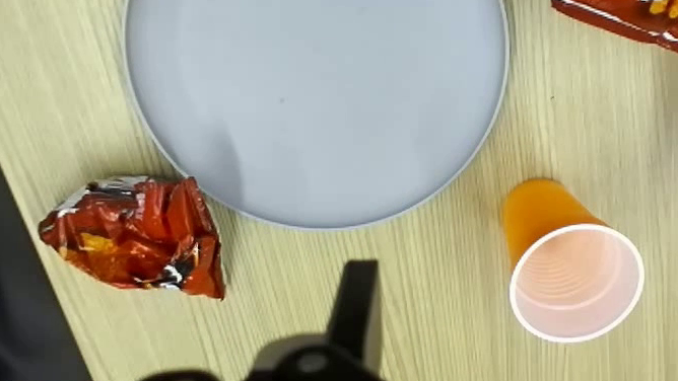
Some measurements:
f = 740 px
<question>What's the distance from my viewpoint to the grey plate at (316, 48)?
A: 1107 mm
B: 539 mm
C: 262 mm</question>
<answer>B: 539 mm</answer>
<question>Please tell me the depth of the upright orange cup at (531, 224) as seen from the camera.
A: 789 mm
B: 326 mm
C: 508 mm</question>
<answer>C: 508 mm</answer>
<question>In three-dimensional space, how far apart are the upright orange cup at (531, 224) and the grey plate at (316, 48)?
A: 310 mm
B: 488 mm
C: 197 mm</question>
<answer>C: 197 mm</answer>
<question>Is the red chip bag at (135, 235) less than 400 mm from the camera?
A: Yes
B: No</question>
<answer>B: No</answer>
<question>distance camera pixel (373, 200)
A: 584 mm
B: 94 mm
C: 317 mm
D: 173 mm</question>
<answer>A: 584 mm</answer>
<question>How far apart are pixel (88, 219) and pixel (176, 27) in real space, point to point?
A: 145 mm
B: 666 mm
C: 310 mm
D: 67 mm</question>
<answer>A: 145 mm</answer>
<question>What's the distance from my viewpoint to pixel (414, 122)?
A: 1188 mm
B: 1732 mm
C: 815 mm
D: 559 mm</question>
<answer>D: 559 mm</answer>
